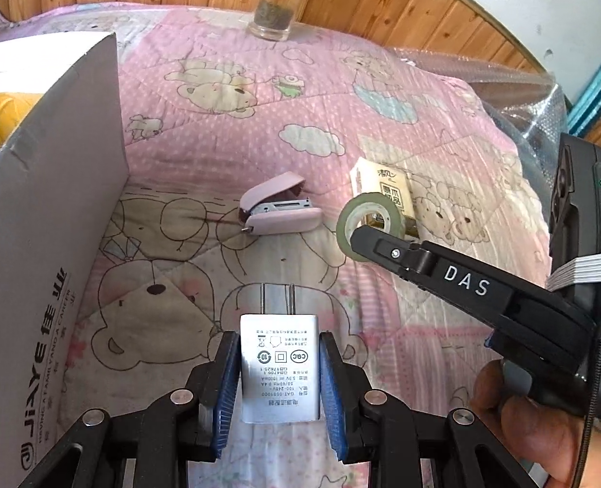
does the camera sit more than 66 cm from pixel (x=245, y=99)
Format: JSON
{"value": false}
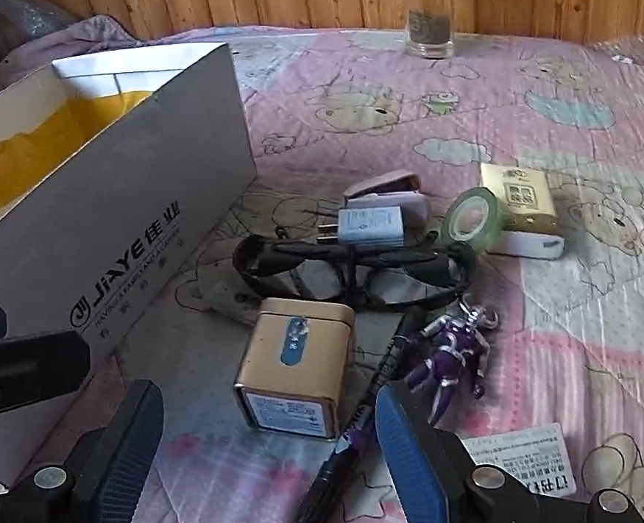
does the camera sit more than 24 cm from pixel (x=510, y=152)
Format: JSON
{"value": true}
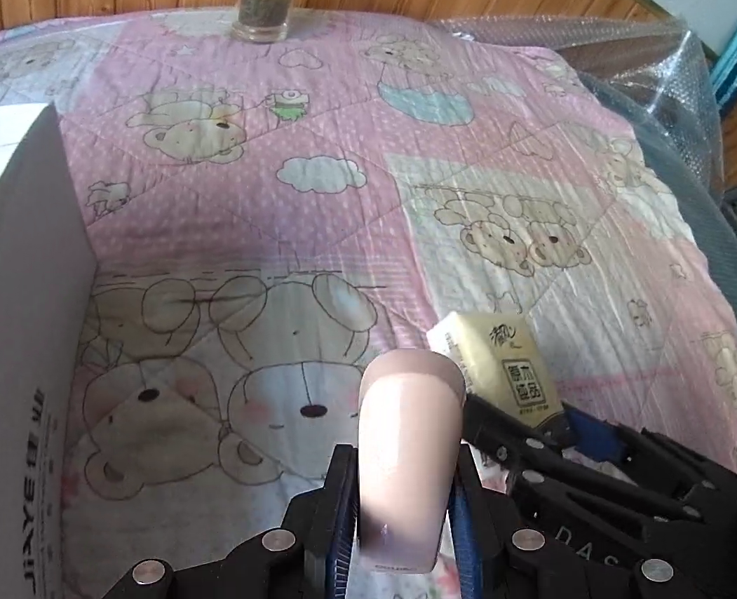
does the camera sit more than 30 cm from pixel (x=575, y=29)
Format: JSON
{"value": true}
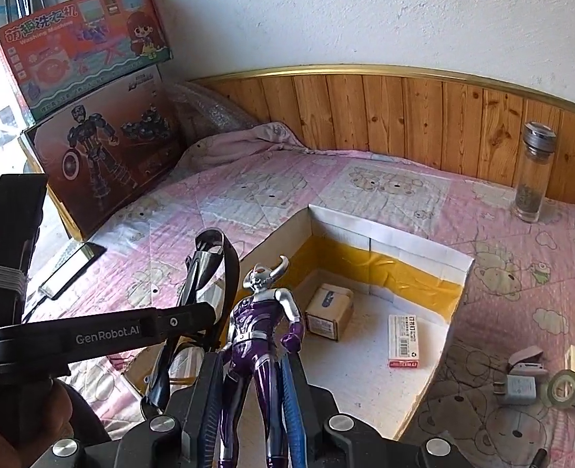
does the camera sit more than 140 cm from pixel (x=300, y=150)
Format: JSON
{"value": false}
